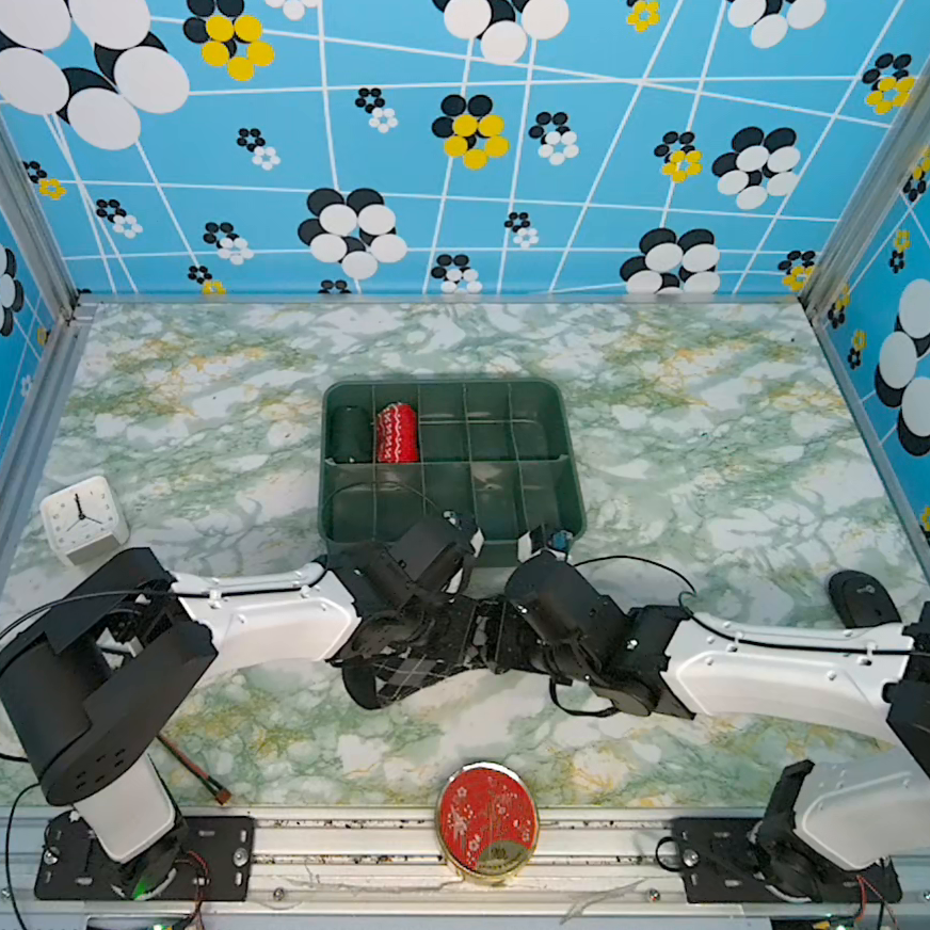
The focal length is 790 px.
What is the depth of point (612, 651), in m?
0.678
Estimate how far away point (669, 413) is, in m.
1.091
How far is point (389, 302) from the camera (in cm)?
122.7
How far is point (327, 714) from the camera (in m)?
0.842
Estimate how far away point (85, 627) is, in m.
0.474
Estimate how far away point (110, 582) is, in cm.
49.0
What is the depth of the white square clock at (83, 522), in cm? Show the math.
True span ≈ 9.7 cm
Edge pixels: (44, 537), (122, 508)
Apparent span = sqrt((122 - 44)^2 + (537 - 508)^2) = 83 px
Distance from the camera = focal length * true span / apparent span = 790 * 9.7 / 83 = 92.3 cm
